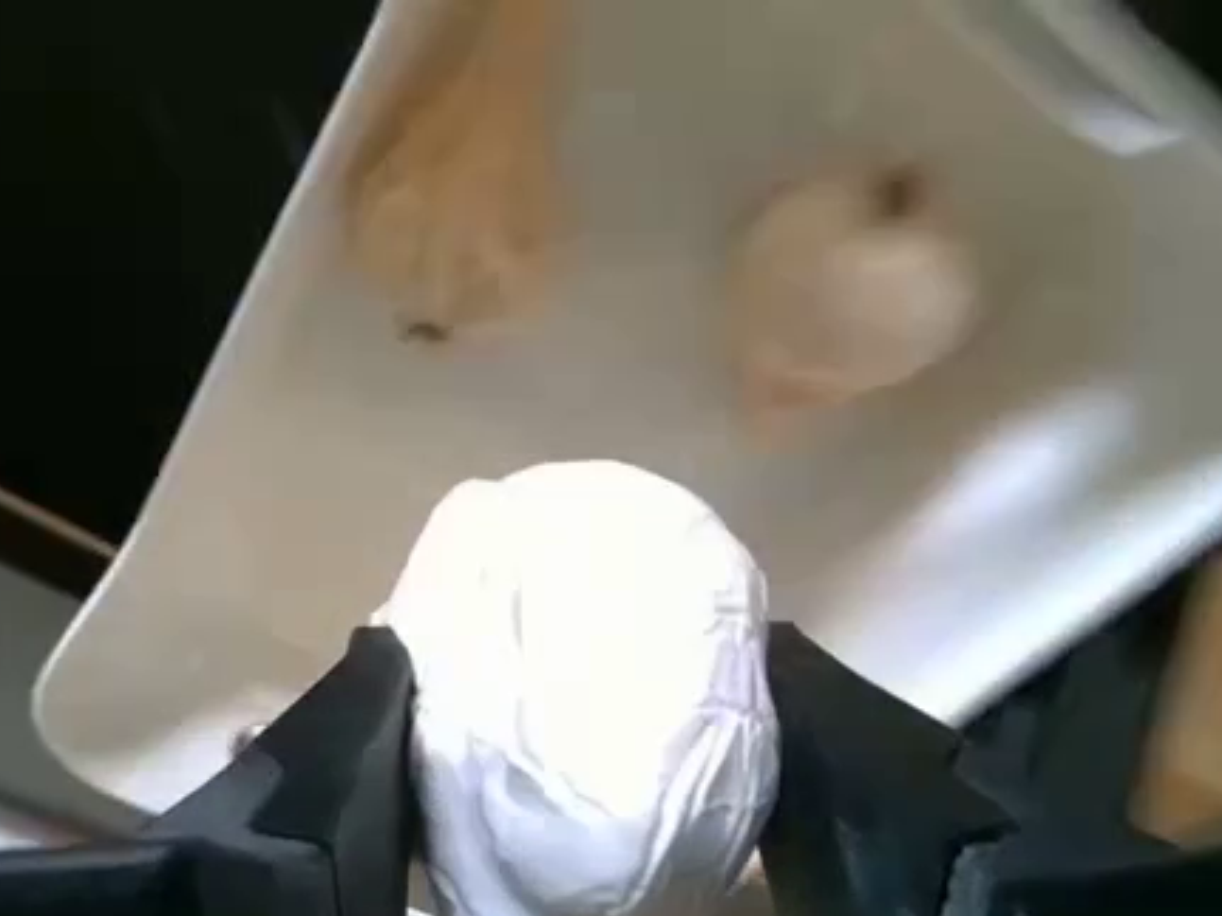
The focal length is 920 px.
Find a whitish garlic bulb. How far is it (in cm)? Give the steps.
Pixel: (452, 216)
Edge pixels: (447, 337), (461, 62)
Size in pixels = sqrt((461 - 447)**2 + (337 - 62)**2) = 275 px
True size ~ 4.8 cm
Distance = focal length * true size / size in pixels = 920 * 4.8 / 275 = 16.1 cm
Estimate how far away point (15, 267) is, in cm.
21.7
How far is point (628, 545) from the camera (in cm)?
9.5
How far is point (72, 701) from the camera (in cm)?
19.0
